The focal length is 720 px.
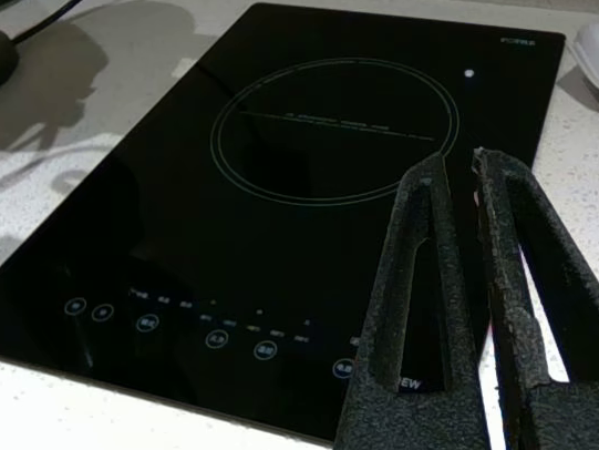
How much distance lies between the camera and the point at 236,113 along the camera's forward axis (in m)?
0.596

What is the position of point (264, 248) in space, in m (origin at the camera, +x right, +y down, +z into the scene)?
(-0.021, 0.015, 0.478)

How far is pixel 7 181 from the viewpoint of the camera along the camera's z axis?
581 mm

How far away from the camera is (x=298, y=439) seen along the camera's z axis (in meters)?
0.377

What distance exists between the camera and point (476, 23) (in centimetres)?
64.5

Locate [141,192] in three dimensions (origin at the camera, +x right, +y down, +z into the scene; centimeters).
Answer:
(-11.1, -2.4, 54.0)

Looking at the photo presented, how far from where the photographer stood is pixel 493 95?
563 mm

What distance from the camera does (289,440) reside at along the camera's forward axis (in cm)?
37.7

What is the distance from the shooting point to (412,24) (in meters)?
0.657

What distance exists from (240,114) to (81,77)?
177 mm

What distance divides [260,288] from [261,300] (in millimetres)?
10

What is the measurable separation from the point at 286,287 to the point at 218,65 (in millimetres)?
280

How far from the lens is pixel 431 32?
0.643 metres

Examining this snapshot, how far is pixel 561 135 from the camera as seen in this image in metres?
0.520

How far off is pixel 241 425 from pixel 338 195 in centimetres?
17.9

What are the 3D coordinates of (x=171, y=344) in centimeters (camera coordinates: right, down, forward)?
(-7.2, 6.8, 43.4)
